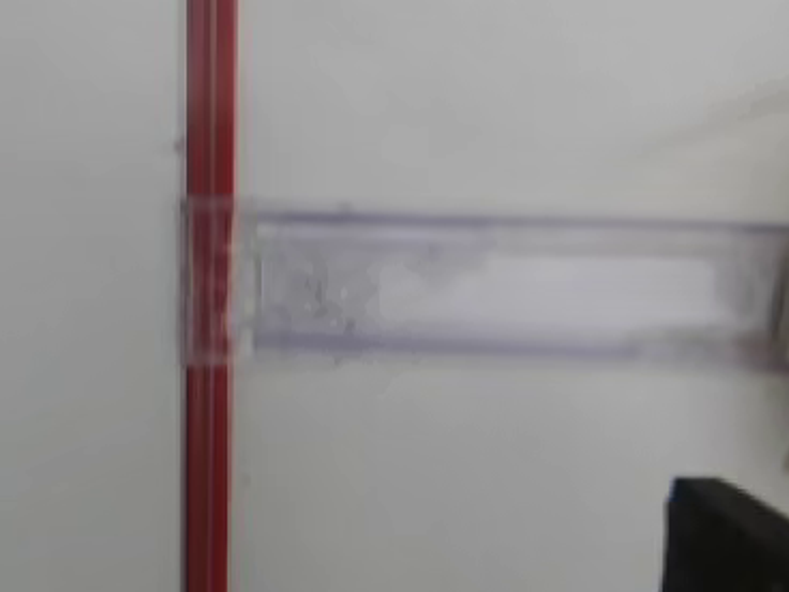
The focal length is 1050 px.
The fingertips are 12 centimeters off the work surface.
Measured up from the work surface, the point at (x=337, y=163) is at 0 centimeters.
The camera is 23 centimeters above the work surface.
